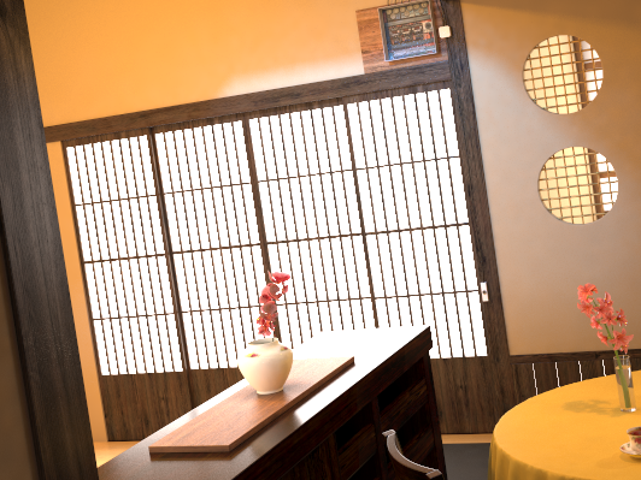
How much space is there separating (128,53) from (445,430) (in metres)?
2.99

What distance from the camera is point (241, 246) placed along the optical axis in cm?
657

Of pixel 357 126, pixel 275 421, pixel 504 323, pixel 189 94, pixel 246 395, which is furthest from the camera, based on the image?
pixel 357 126

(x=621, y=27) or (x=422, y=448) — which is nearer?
(x=422, y=448)

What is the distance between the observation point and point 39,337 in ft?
7.54

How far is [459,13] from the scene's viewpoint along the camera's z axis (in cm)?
577

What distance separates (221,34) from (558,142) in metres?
2.11

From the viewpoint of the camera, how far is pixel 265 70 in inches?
247

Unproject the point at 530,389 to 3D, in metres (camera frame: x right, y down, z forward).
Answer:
(1.16, 0.82, 5.95)

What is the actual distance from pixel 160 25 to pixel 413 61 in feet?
5.40

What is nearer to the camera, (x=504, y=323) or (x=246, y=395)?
(x=246, y=395)

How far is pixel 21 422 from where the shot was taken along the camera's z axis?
7.37 ft

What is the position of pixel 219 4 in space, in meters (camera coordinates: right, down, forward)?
(-0.60, -1.41, 6.32)

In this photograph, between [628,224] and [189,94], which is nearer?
[628,224]

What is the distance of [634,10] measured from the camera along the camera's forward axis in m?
5.43

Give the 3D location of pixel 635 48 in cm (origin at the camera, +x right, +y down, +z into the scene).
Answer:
(162, -99, 546)

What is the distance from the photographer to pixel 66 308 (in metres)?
2.39

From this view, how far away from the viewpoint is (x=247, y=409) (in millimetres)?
3406

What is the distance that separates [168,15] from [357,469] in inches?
147

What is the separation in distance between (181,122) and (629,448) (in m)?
3.95

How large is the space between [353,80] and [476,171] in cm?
88

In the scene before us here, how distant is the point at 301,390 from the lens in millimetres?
3551

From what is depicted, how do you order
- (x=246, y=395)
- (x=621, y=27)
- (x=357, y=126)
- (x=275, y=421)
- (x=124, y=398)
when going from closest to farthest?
1. (x=275, y=421)
2. (x=246, y=395)
3. (x=621, y=27)
4. (x=124, y=398)
5. (x=357, y=126)
